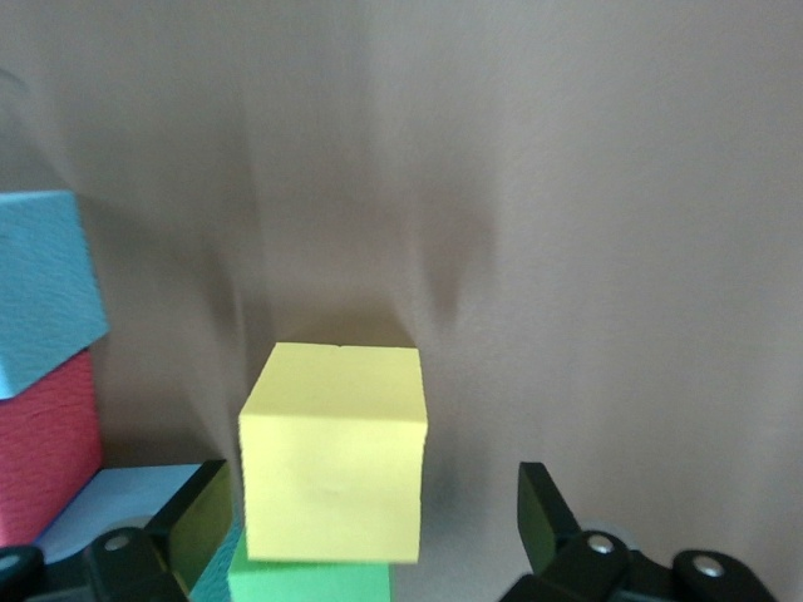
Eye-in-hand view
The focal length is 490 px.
How should the jaws travel relative to themselves to get to the yellow block located at (333, 417)? Tell me briefly.

Travel 11 mm to the left, 32 mm up and 19 mm back.

How big is the gap between the gripper tips and the pink block located at (48, 423)? Tell me briefly.

It measures 130 mm.

Along the gripper's pointing direction, how far is the fingertip plane from the light blue foam cube located at (52, 306)? Tell me briefly.

14 mm ahead.

The gripper needs to line up with the light blue foam cube located at (52, 306); what side-to-side move does that take? Tell me briefly.

Close to 116 mm to the left.

How far should the fingers shift up or down, in the wrist frame, to be in line with the light blue foam cube located at (52, 306)? Tell me briefly.

That's 61 mm up, gripper frame.

